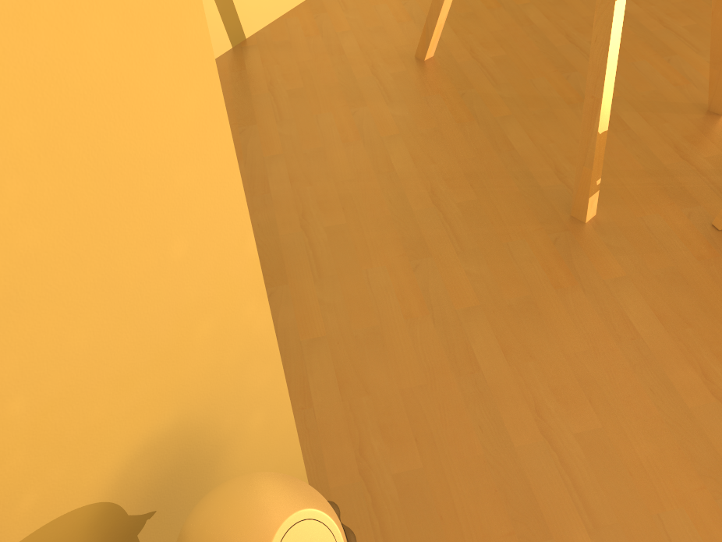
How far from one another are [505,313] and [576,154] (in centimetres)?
72

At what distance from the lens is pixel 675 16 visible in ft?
9.08

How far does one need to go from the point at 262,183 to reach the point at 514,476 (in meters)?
1.18

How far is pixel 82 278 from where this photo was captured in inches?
27.5

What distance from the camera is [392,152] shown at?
7.25ft

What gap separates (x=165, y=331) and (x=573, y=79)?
2.05m

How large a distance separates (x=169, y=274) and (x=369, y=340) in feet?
2.94

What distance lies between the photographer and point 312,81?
8.42 ft

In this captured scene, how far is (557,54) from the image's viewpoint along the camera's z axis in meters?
2.60

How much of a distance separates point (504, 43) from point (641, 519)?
1.94m

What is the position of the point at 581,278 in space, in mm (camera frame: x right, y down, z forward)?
(561, 18, 1765)

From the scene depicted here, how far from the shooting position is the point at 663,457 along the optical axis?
1.39 m

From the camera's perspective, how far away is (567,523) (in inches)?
51.3

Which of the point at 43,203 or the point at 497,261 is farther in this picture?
the point at 497,261

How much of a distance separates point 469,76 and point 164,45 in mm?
1995

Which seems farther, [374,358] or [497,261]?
[497,261]

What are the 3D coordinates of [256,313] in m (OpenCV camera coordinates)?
(-0.15, 0.06, 1.00)

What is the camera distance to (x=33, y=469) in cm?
73

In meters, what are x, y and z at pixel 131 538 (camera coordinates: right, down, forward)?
(-0.31, 0.36, 0.93)

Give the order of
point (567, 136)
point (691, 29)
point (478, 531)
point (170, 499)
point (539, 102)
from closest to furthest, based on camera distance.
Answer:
1. point (170, 499)
2. point (478, 531)
3. point (567, 136)
4. point (539, 102)
5. point (691, 29)

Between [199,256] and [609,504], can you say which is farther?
[609,504]

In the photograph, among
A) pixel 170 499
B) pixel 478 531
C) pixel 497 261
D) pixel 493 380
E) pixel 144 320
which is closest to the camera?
pixel 144 320

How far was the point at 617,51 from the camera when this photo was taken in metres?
1.71
